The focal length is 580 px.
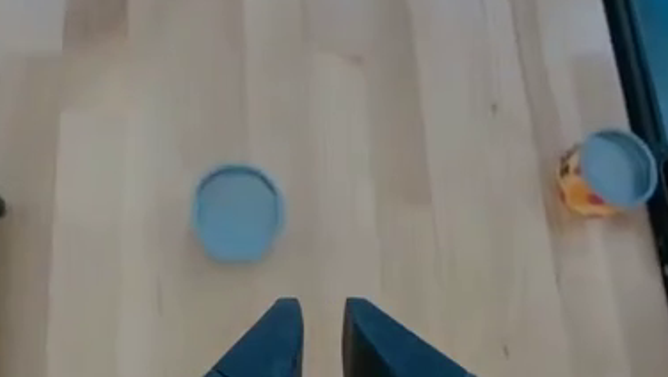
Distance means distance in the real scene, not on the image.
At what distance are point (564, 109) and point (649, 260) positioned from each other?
5.60 inches

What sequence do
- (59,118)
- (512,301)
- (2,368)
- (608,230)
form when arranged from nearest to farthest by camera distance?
(2,368), (59,118), (512,301), (608,230)

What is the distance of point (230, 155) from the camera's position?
43.4 centimetres

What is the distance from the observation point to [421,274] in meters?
0.442

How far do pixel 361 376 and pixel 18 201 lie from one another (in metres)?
0.375

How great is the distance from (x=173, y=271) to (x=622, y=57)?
0.433 metres

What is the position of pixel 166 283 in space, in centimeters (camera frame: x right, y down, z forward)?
(-11.9, 6.7, 39.2)

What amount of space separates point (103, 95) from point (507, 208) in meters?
0.328

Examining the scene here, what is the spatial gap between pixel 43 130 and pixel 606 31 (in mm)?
495

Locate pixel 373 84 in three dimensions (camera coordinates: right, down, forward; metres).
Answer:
(0.031, -0.084, 0.485)

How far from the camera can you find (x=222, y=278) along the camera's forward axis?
1.324ft

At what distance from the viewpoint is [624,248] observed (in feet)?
1.619

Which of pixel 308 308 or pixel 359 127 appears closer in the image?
pixel 308 308

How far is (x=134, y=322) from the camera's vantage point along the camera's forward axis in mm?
378

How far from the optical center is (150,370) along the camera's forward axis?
0.371m

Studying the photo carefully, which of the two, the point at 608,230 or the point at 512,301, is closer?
the point at 512,301

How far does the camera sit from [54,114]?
0.411 m

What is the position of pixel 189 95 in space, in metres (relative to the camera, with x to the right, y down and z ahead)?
(-0.113, -0.072, 0.442)

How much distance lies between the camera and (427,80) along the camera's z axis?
498 millimetres

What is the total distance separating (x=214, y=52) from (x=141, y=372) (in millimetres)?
252

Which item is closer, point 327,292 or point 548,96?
point 327,292

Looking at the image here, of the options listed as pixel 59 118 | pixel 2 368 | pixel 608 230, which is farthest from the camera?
pixel 608 230

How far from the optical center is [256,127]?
1.468ft
